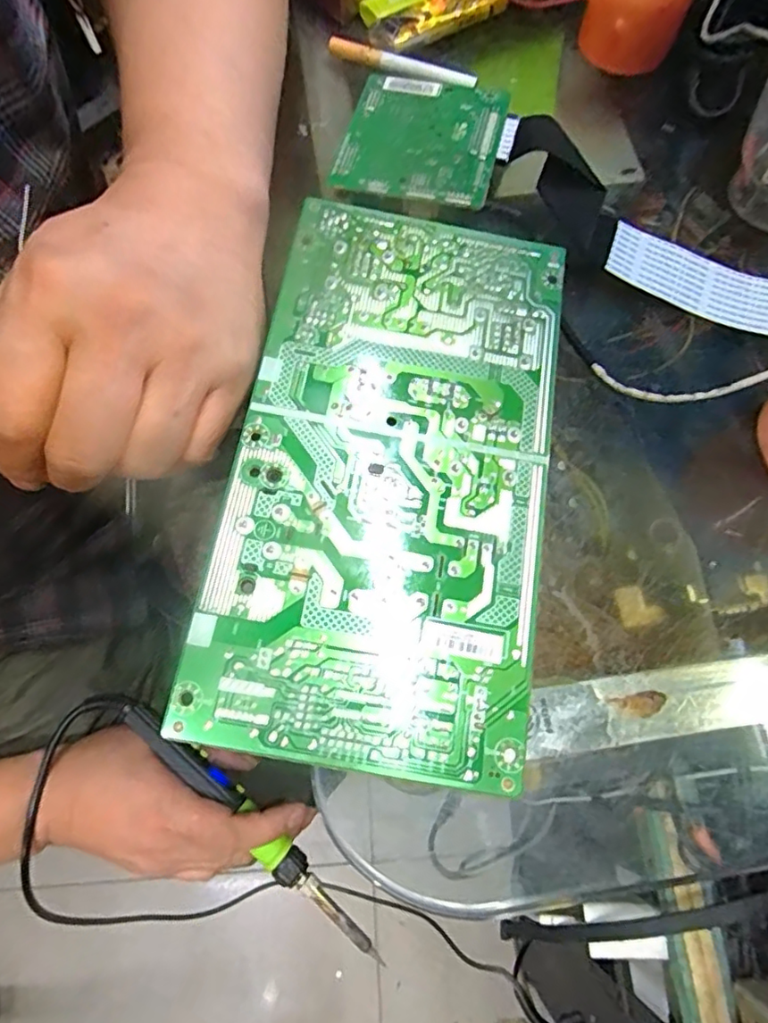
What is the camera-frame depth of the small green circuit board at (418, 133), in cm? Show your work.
Opposite edges: (345, 132), (496, 155)
Physical size across the line of sight ≈ 7.2 cm
Size in the image = √((496 - 345)² + (155 - 132)²) = 153 px
Focal length ≈ 570 px
Distance from the camera = focal length · physical size / size in the image = 570 · 7.2 / 153 = 26.8 cm
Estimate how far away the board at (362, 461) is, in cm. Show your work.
Opposite edges: (426, 219), (331, 770)
Physical size across the line of sight ≈ 20.3 cm
Size in the image = √((426 - 331)² + (770 - 219)²) = 559 px
Distance from the camera = focal length · physical size / size in the image = 570 · 20.3 / 559 = 20.7 cm
